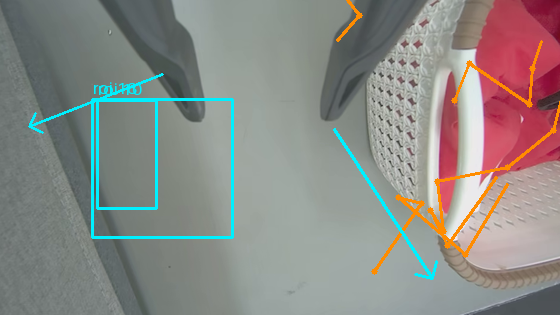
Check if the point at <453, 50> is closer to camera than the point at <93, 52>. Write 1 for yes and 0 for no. 1
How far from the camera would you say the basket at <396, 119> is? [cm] 22.9 cm or so.
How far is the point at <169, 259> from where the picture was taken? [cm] I'd say 32.4 cm.
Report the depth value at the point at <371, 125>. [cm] The point at <371, 125> sits about 28.7 cm away.
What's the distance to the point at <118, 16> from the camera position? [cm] Approximately 6.1 cm.
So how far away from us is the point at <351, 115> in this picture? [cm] Looks like 31.4 cm.
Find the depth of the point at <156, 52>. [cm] About 7.2 cm.
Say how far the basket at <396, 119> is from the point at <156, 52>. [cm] Around 19.9 cm, point to point.
